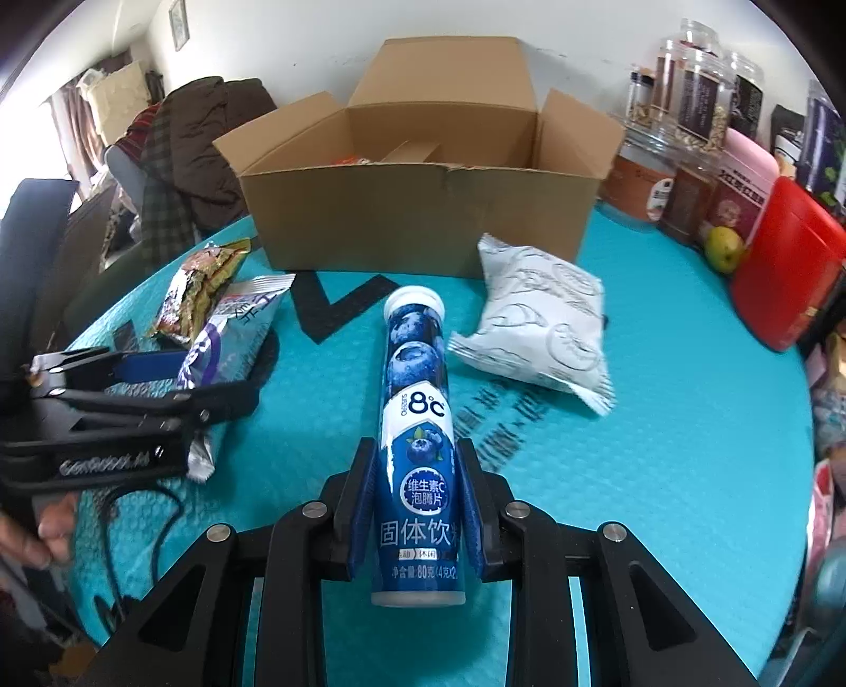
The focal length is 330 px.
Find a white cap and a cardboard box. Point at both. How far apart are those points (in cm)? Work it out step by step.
White cap: at (406, 294), depth ≈ 16.3 cm
Cardboard box: at (518, 173), depth ≈ 14.7 cm
Gap in the image plane ≈ 8.9 cm
Depth gap = 16.3 - 14.7 = 1.6 cm
Total distance = √(gap in the image plane² + depth gap²) = √(8.9² + 1.6²) = 9.0 cm
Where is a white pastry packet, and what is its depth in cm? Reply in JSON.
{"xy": [539, 332], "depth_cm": 14.1}
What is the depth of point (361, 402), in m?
0.166
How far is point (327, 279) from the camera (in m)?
0.228
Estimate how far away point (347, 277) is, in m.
0.229
